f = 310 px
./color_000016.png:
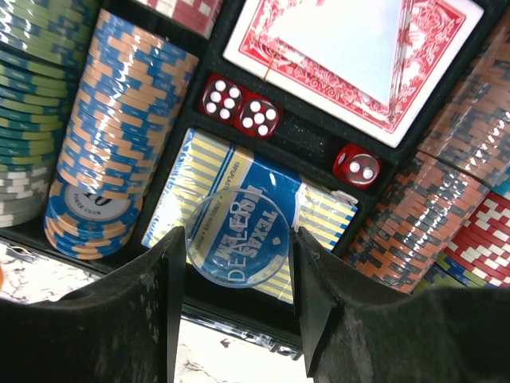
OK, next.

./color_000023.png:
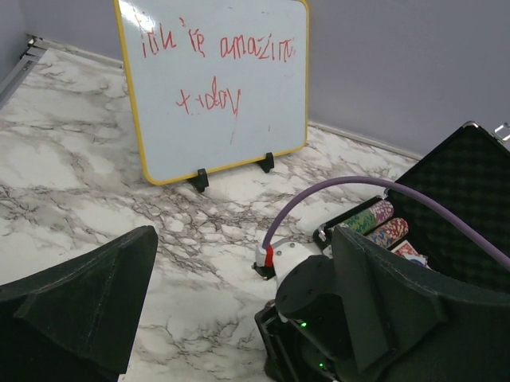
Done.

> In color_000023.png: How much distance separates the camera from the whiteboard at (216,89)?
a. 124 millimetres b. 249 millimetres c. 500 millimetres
c
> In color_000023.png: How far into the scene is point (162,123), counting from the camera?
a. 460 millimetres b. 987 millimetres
a
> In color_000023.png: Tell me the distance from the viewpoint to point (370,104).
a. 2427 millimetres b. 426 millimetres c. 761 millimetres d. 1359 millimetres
c
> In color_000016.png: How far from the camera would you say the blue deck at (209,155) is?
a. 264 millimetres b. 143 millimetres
b
